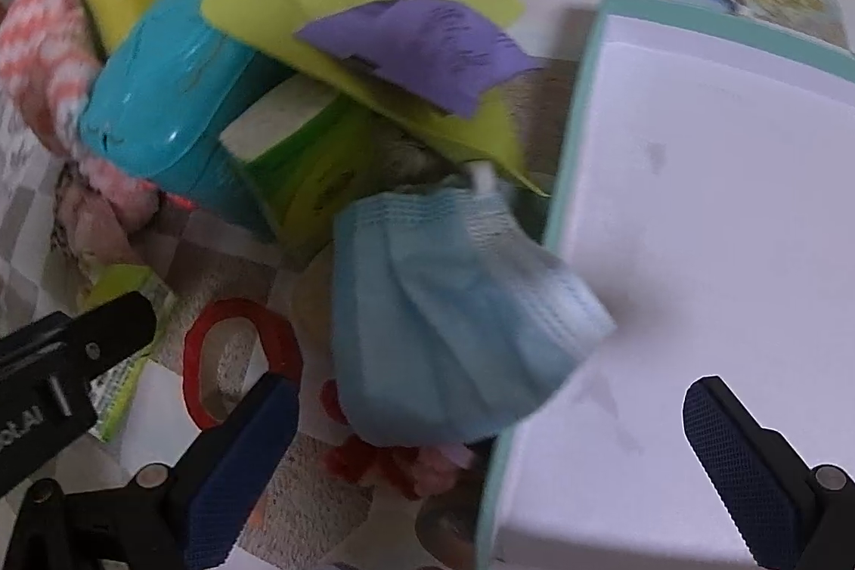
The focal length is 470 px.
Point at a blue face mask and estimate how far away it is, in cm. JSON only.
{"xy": [460, 323], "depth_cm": 11.8}
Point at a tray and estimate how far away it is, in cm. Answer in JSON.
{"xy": [787, 221], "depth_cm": 16.2}
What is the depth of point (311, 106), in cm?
12.8
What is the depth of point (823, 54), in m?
0.16
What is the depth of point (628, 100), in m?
0.19
